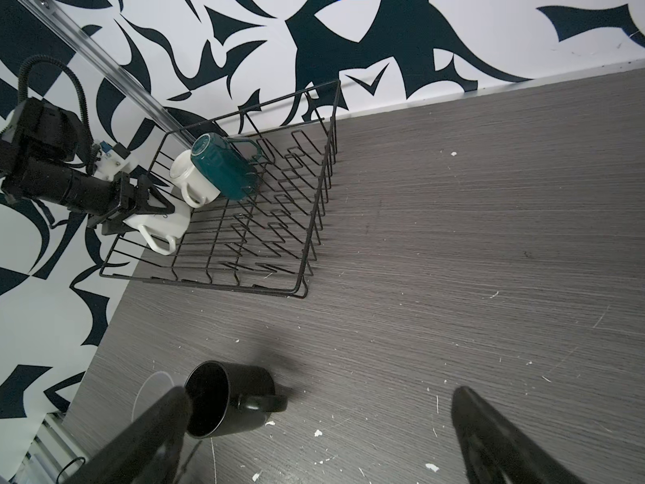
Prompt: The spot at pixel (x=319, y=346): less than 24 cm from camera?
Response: no

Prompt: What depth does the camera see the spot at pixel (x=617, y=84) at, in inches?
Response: 14.3 in

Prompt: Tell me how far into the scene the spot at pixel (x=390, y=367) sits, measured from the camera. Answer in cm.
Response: 34.3 cm

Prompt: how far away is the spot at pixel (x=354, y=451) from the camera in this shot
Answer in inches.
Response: 12.8 in

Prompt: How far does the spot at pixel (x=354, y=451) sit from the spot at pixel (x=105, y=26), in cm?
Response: 87.9 cm

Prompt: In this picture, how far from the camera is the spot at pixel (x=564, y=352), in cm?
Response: 27.6 cm

